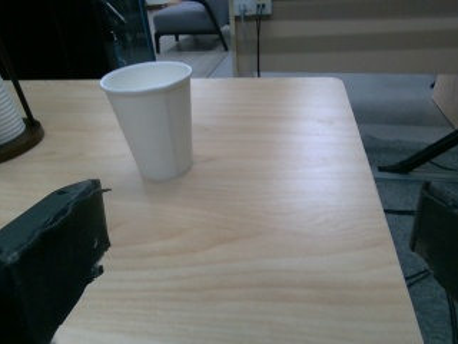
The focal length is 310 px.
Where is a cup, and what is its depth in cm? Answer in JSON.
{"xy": [152, 118], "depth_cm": 24.7}
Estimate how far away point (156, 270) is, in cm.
20.7
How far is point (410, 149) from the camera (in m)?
1.498
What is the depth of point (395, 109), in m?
1.870
